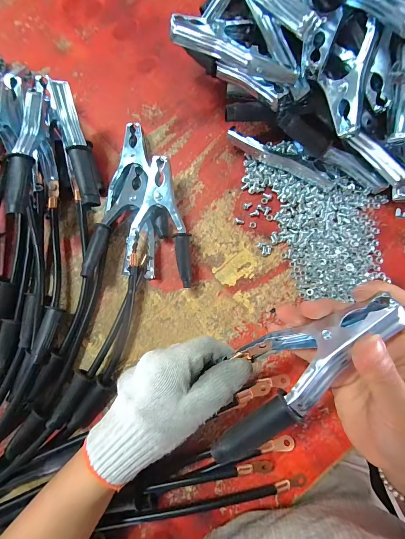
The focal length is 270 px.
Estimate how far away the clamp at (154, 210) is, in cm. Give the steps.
Edge pixels: (155, 155), (188, 287)
Physical size ~ 15.8 cm
Apparent size = sqrt((188 - 155)**2 + (287 - 155)**2) = 136 px
Depth = focal length * physical size / apparent size = 270 * 15.8 / 136 = 31.4 cm
